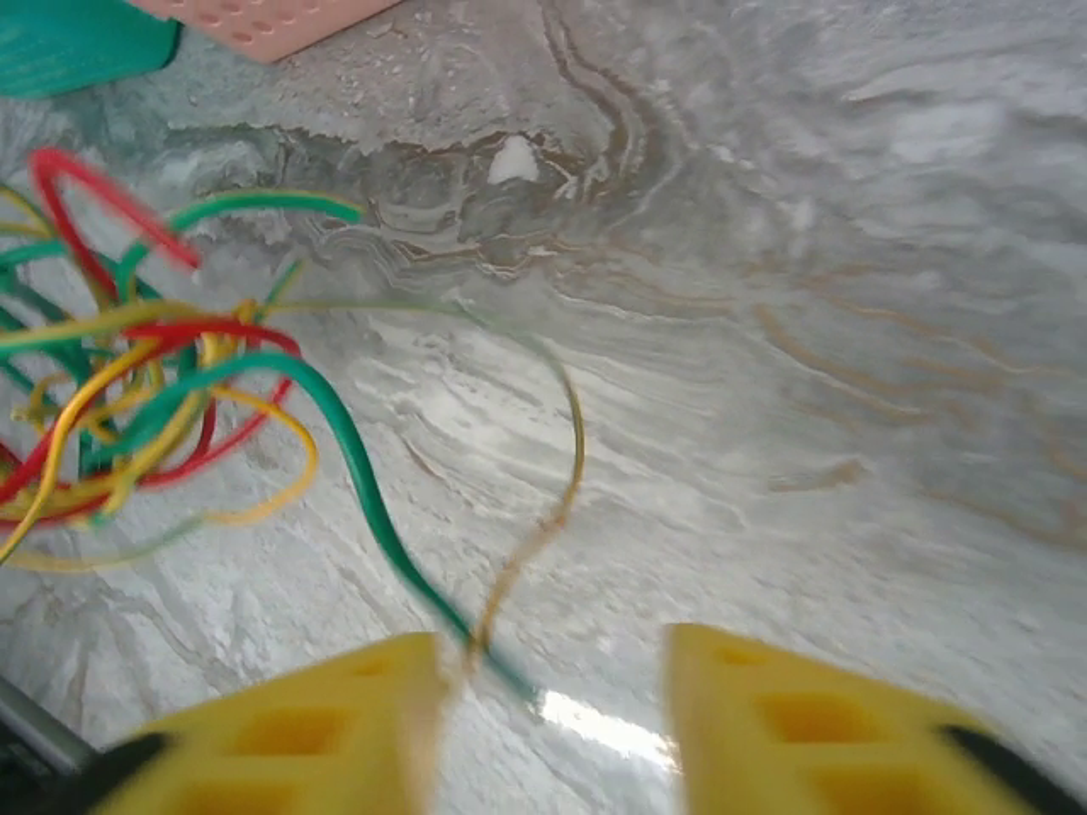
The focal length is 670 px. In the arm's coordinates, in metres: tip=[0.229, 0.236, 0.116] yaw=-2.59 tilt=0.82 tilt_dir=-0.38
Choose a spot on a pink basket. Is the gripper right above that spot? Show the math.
Pink basket: pixel (265, 29)
Going straight down, the gripper lands at: (757, 595)
Gap right in the image ≈ -0.186 m
Gap up in the image ≈ 0.238 m
Image right, in the arm's axes = (cos(yaw), sin(yaw)) = (cos(-2.59), sin(-2.59)) = (-0.852, -0.524)
Image up, in the arm's axes = (-sin(yaw), cos(yaw)) = (0.524, -0.852)
Move = gap right · image right + gap up · image up = -0.186 · (-0.852, -0.524) + 0.238 · (0.524, -0.852) = (0.283, -0.105) m
Target = tip + move = (0.229, 0.236) + (0.283, -0.105) = (0.512, 0.131) m
Length of the move = √(0.283² + (-0.105)²) = 0.302 m
Lined up (within 0.02 m)? 0.302 ≥ 0.02, so no
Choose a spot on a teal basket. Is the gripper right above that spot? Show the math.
Teal basket: pixel (61, 46)
Going straight down, the gripper lands at: (757, 595)
Gap right in the image ≈ -0.317 m
Gap up in the image ≈ 0.270 m
Image right, in the arm's axes = (cos(yaw), sin(yaw)) = (cos(-2.59), sin(-2.59)) = (-0.852, -0.524)
Image up, in the arm's axes = (-sin(yaw), cos(yaw)) = (0.524, -0.852)
Move = gap right · image right + gap up · image up = -0.317 · (-0.852, -0.524) + 0.270 · (0.524, -0.852) = (0.412, -0.064) m
Target = tip + move = (0.229, 0.236) + (0.412, -0.064) = (0.641, 0.172) m
Length of the move = √(0.412² + (-0.064)²) = 0.417 m
Lined up (within 0.02 m)? 0.417 ≥ 0.02, so no
